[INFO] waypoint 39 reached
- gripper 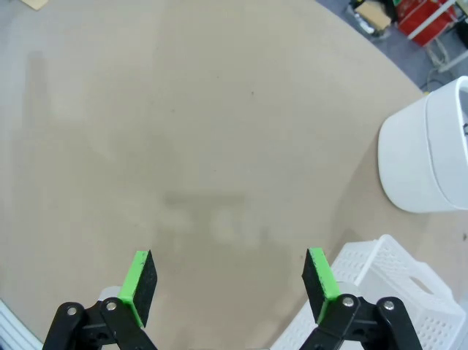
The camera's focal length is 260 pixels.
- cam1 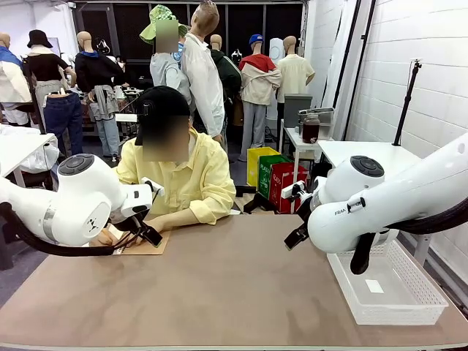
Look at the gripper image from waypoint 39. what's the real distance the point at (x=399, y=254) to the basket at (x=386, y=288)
8.6 cm or so.

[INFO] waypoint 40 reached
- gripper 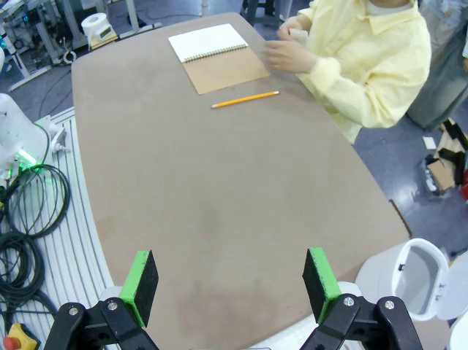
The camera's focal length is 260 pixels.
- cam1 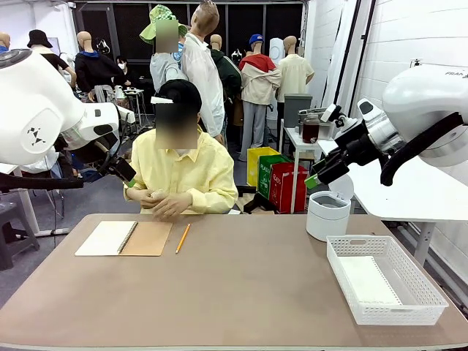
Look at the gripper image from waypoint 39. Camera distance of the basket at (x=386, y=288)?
The basket at (x=386, y=288) sits about 27.3 cm away.

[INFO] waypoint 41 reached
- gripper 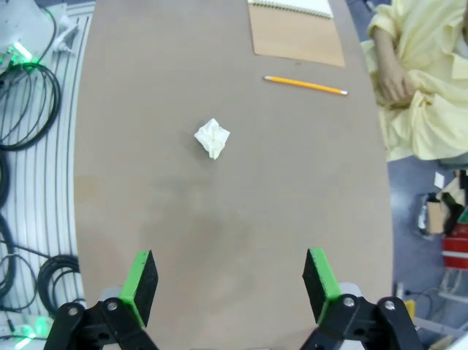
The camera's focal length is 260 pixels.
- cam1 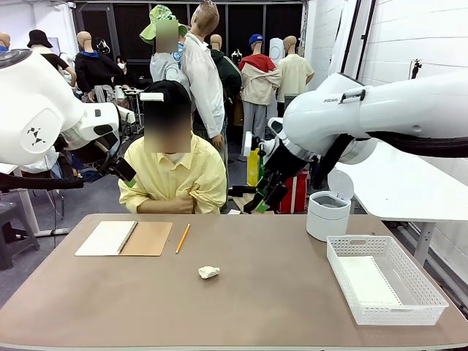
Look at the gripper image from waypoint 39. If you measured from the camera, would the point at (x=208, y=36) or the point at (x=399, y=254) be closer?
The point at (x=399, y=254) is closer to the camera.

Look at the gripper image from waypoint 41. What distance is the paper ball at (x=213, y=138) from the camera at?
Its depth is about 40.7 cm.

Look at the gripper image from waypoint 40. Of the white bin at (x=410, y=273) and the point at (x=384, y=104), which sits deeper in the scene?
I think the point at (x=384, y=104).

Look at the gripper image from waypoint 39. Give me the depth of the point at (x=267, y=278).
The point at (x=267, y=278) sits about 26.1 cm away.

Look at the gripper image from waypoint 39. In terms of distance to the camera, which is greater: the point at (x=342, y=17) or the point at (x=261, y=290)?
Looks like the point at (x=342, y=17).

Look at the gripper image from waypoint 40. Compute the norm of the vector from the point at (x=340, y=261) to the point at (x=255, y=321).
About 20.1 cm apart.

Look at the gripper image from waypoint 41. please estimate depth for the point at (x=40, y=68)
Somewhere near 47.0 cm.

